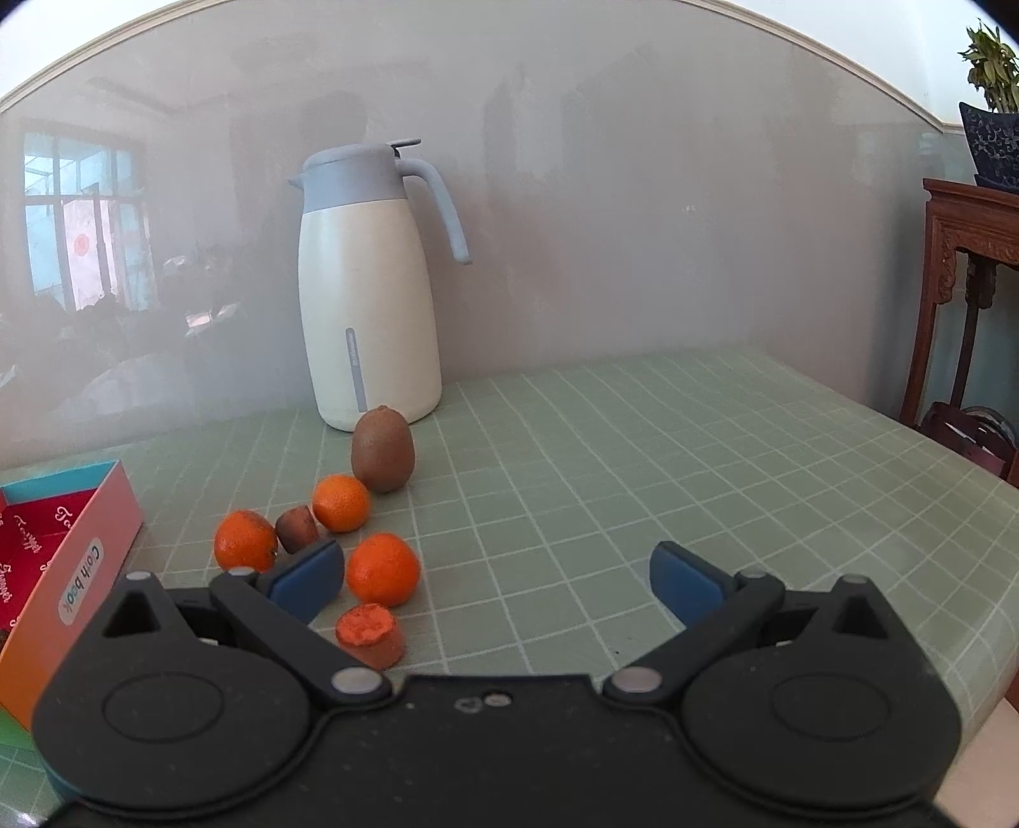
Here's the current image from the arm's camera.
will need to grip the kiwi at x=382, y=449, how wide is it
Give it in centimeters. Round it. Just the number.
5

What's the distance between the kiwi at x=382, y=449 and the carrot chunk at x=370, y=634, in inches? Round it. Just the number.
6

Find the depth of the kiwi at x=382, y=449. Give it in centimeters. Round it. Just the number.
32

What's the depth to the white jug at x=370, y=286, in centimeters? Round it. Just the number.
38

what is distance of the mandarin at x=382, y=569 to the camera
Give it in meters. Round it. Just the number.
0.22

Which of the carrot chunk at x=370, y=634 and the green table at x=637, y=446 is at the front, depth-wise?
carrot chunk

